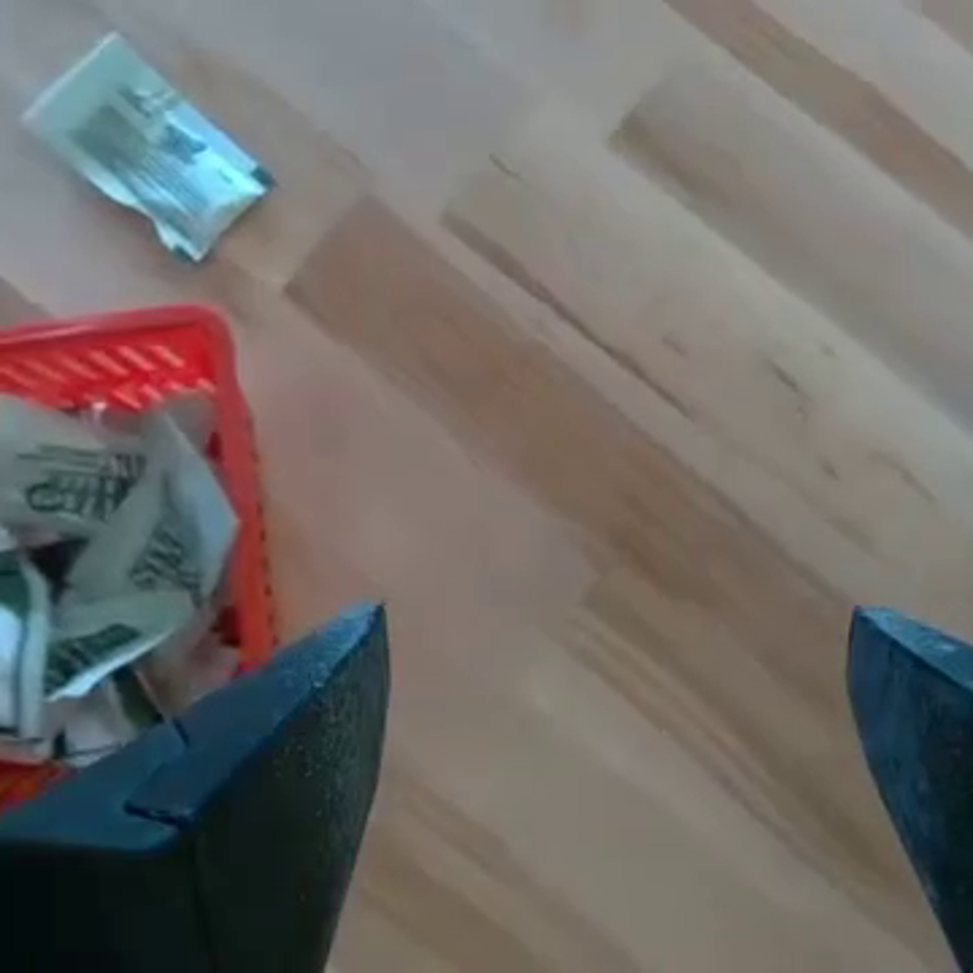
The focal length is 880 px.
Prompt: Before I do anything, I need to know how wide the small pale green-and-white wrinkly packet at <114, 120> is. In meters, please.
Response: About 0.034 meters.

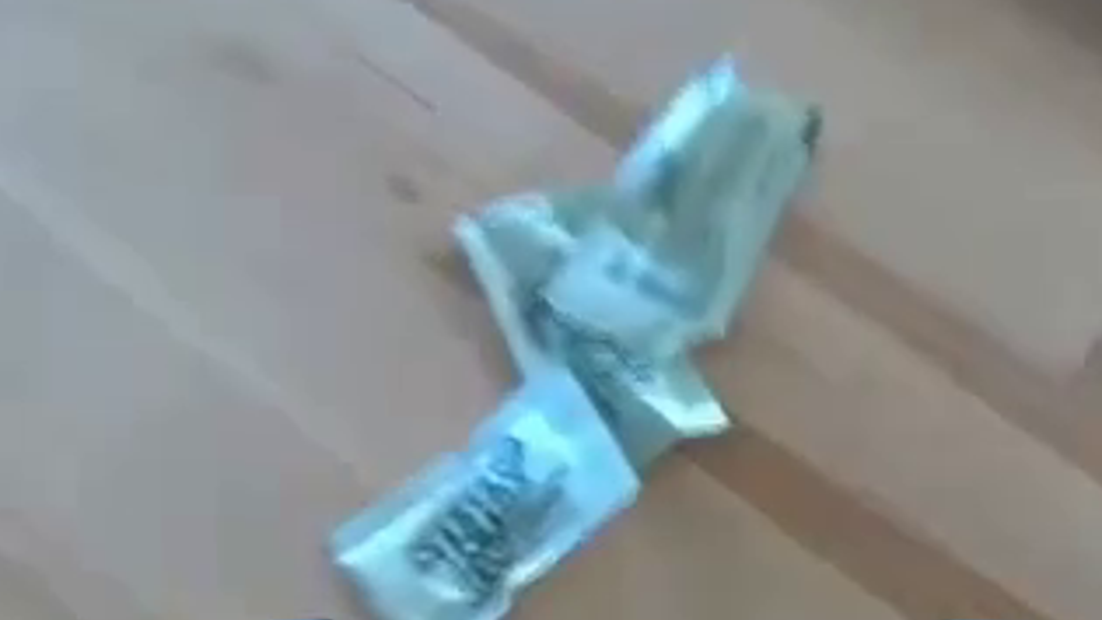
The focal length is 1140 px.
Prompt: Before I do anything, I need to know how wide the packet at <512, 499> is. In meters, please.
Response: About 0.032 meters.

